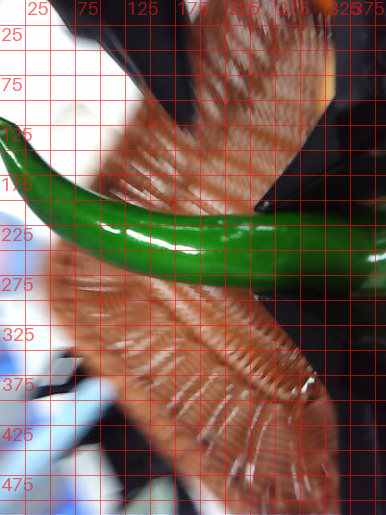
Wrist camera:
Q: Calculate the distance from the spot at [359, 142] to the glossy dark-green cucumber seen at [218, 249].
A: 2.0 inches.
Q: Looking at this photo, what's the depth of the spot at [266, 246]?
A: 4.3 inches.
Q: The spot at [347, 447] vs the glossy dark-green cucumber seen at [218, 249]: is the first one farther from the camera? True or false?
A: False.
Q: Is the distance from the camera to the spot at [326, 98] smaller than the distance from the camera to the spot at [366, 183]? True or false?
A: False.
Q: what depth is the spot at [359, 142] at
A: 2.8 inches.
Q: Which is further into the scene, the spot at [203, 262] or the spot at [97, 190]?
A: The spot at [97, 190].
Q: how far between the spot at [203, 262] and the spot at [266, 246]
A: 0.8 inches.
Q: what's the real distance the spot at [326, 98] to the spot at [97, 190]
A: 6.8 inches.
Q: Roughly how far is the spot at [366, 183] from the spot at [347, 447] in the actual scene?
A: 2.6 inches.
